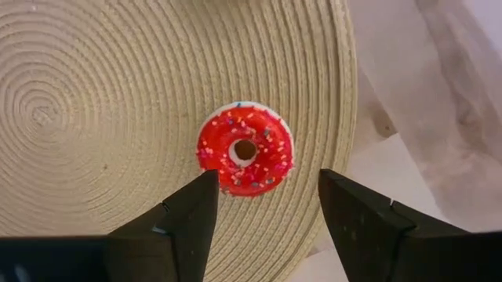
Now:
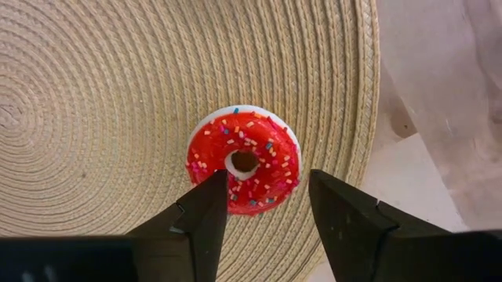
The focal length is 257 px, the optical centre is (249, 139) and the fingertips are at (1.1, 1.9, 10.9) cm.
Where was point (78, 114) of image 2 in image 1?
[103, 114]
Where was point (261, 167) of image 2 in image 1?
[260, 152]
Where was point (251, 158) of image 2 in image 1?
[251, 146]
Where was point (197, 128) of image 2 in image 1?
[205, 121]
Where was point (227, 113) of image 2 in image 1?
[231, 107]
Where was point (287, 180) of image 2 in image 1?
[283, 162]
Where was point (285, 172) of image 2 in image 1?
[281, 156]
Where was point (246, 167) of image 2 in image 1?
[247, 154]
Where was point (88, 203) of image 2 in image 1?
[108, 192]
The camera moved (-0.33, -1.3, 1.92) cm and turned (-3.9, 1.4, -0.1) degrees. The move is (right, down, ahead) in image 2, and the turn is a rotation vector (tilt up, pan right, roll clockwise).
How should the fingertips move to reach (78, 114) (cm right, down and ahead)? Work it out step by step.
In image 1: (103, 114)
Lens distortion: small
Corrected for the turn = (103, 114) rotated by (3.9, -1.4, 0.1) degrees = (93, 95)
Shift in y = 95 - 114 = -19 px
Pixels from centre = 95 - 139 = -44 px
Depth = (focal length * move down - pixels from centre * move ahead) / shift = (257 * (-1.3) - (-44) * 1.92) / (-19) = (-334.1 - (-84.48)) / (-19) = -249.62 / (-19) = 13.1 cm
Right of the camera = (x - centre x) * depth / focal length = (78 - 249) * 13.1 / 257 = -8.7 cm
Down from the camera = (y - centre y) * depth / focal length = (114 - 139) * 13.1 / 257 = -1.3 cm
Offset = (right, down, depth) - fingertips = (-8.7, -1.3, 13.1) - (1.1, 1.9, 10.9) = (-9.8, -3.2, 2.2) cm
If I closed now, would that point be between the fingertips? no
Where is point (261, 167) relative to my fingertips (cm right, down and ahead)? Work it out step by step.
In image 1: (260, 152)
Lens distortion: small
Corrected for the turn = (260, 152) rotated by (3.9, -1.4, 0.1) degrees = (254, 135)
Shift in y = 135 - 167 = -32 px
Pixels from centre = 135 - 139 = -4 px
Depth = (focal length * move down - pixels from centre * move ahead) / shift = (257 * (-1.3) - (-4) * 1.92) / (-32) = (-334.1 - (-7.68)) / (-32) = -326.42 / (-32) = 10.2 cm
Right of the camera = (x - centre x) * depth / focal length = (261 - 249) * 10.2 / 257 = 0.5 cm
Down from the camera = (y - centre y) * depth / focal length = (167 - 139) * 10.2 / 257 = 1.1 cm
Offset = (right, down, depth) - fingertips = (0.5, 1.1, 10.2) - (1.1, 1.9, 10.9) = (-0.6, -0.8, -0.7) cm
If I closed now, would that point be between the fingertips? yes
